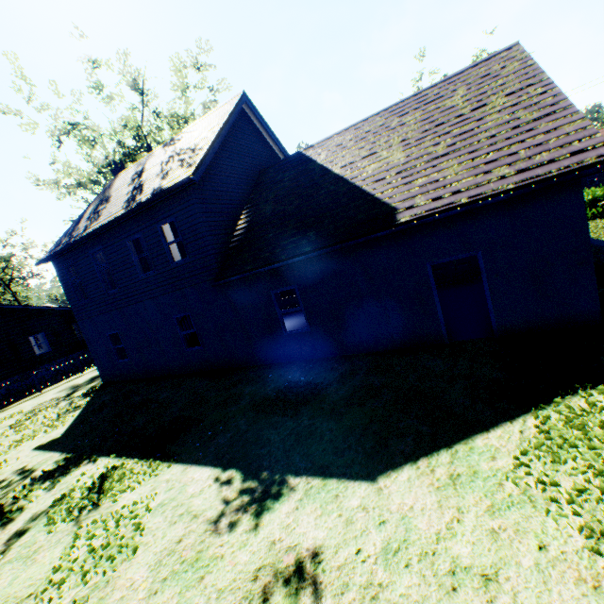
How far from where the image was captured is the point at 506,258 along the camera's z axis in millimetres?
7109

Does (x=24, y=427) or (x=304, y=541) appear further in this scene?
(x=24, y=427)

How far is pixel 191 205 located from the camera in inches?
418

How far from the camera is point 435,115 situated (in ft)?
31.7

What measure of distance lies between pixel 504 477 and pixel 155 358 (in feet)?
44.6

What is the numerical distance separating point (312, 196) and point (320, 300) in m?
3.84

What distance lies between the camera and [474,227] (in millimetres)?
7223

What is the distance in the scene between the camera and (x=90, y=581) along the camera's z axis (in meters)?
4.16

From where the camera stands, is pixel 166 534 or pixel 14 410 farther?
pixel 14 410

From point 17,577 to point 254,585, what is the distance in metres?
4.13

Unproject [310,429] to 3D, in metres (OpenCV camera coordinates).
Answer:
(0.18, 2.60, 6.13)

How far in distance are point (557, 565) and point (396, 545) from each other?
1464 millimetres

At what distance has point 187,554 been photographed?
412 centimetres

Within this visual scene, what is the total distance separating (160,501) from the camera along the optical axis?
17.6ft

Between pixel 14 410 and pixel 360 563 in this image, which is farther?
pixel 14 410

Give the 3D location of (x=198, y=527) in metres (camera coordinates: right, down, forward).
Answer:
(-1.55, 3.38, 4.53)

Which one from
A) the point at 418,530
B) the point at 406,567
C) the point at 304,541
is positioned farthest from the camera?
the point at 304,541

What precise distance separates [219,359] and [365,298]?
6528 millimetres

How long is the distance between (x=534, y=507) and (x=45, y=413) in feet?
57.9

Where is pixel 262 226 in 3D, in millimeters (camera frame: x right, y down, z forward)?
(-1453, -2783, 11203)

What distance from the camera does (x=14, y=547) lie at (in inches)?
210

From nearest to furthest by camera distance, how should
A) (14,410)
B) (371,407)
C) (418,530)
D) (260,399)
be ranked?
(418,530) < (371,407) < (260,399) < (14,410)

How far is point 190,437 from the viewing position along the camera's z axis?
7355 mm
